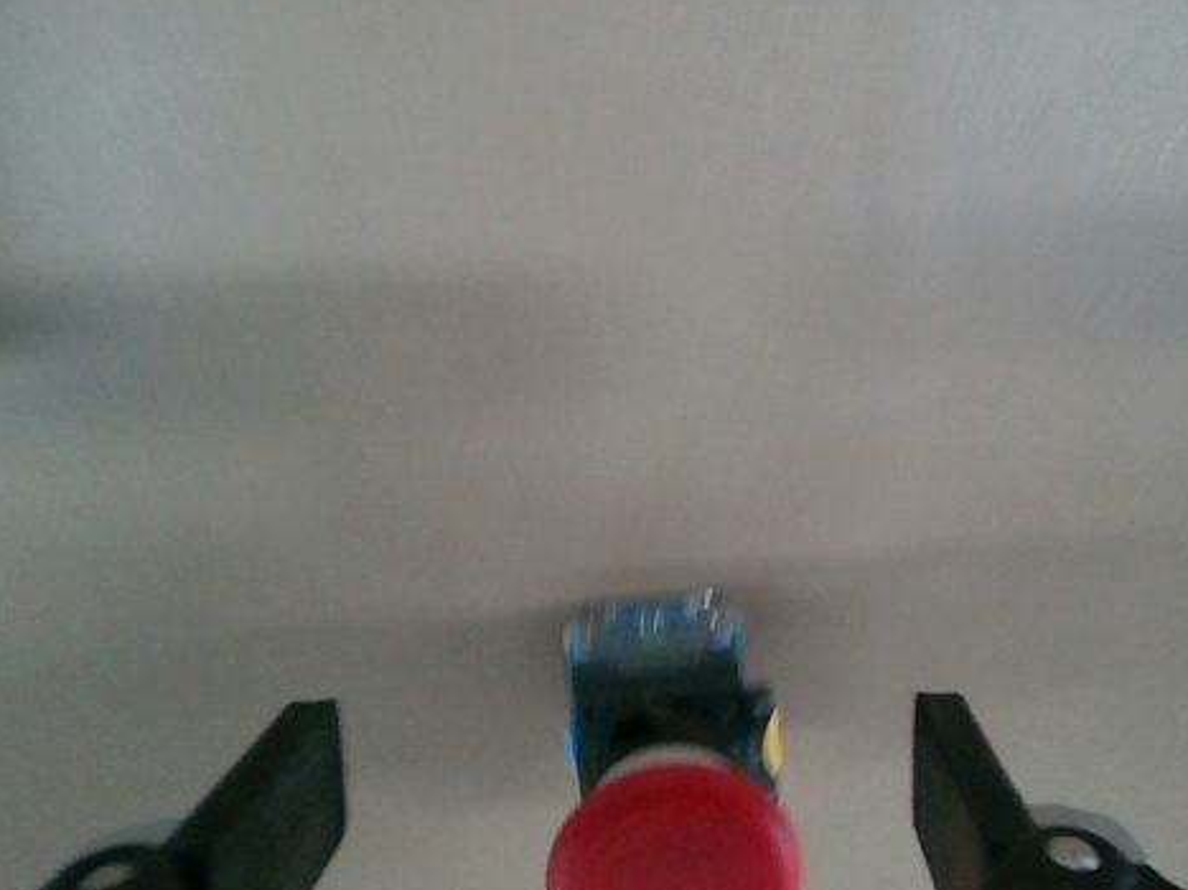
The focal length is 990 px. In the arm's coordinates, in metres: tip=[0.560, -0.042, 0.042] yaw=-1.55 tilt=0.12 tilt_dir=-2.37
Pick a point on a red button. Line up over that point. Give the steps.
Red button: at (675, 873)
Going straight down, the gripper lands at: (632, 721)
Gap right in the image: about 0.005 m
Gap up in the image: about -0.011 m
Image right, in the arm's axes = (cos(yaw), sin(yaw)) = (cos(-1.55), sin(-1.55)) = (0.021, -1.000)
Image up, in the arm's axes = (-sin(yaw), cos(yaw)) = (1.000, 0.021)
Move = gap right * image right + gap up * image up = 0.005 * (0.021, -1.000) + (-0.011) * (1.000, 0.021) = (-0.011, -0.005) m
New position = tip + move = (0.560, -0.042) + (-0.011, -0.005) = (0.549, -0.047) m
Length of the move = sqrt((-0.011)^2 + (-0.005)^2) = 0.012 m
Lined up before moving (within 0.02 m)? 0.012 < 0.02, so yes
